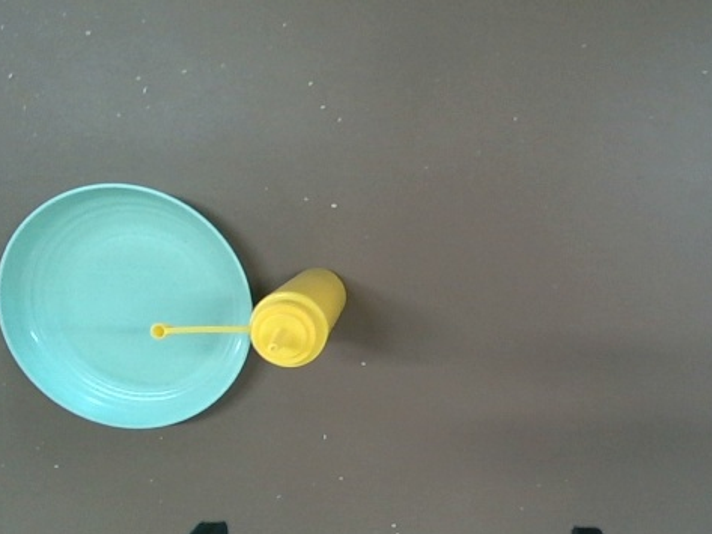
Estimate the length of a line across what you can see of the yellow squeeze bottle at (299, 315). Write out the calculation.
Physical span ≈ 4.3 cm
Edge pixels: (264, 298), (329, 331)
Span in pixels = √((329 - 264)² + (331 - 298)²) = 73 px
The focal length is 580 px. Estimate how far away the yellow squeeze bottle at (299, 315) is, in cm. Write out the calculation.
Distance = focal length · physical span / span in pixels = 580 · 4.3 / 73 = 34.2 cm
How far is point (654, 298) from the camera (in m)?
0.509
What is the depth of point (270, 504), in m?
0.529
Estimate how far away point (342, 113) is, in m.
0.463
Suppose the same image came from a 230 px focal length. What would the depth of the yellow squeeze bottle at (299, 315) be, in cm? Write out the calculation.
Distance = focal length · physical span / span in pixels = 230 · 4.3 / 73 = 13.5 cm
